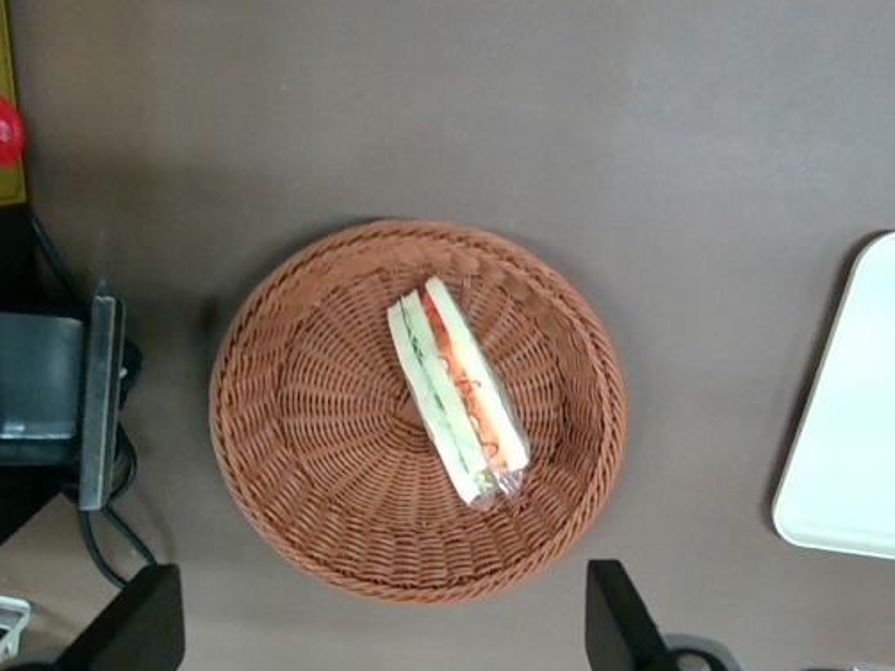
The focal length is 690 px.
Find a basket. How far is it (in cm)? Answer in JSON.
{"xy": [302, 422], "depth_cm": 53.3}
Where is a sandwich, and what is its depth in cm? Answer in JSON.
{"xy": [459, 391], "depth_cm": 44.2}
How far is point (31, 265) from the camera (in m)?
0.500
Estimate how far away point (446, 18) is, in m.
0.464
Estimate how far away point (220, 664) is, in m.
0.620
